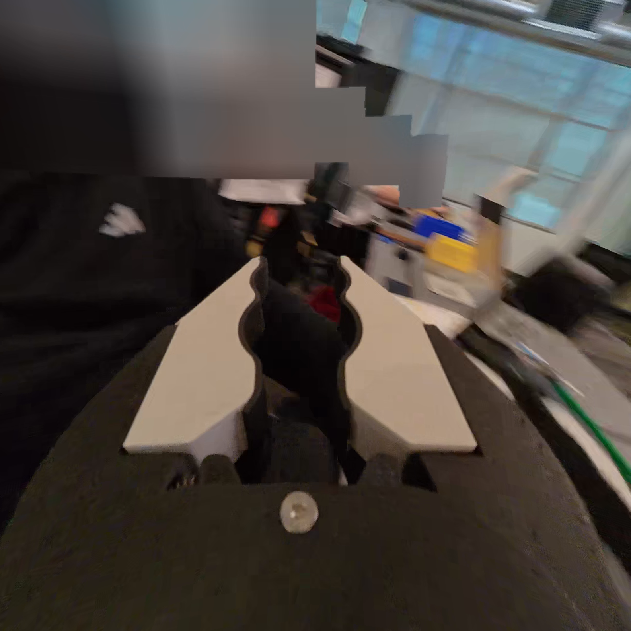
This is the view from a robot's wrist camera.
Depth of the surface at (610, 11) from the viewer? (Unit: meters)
~3.019 meters
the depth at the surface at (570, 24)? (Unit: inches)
~123.4 inches
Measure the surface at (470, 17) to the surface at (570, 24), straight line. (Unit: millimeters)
~1186 millimeters
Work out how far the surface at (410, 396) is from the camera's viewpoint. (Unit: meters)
~0.075 meters
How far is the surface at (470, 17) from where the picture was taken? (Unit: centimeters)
~377.4 centimeters
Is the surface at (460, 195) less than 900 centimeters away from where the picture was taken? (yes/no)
Yes
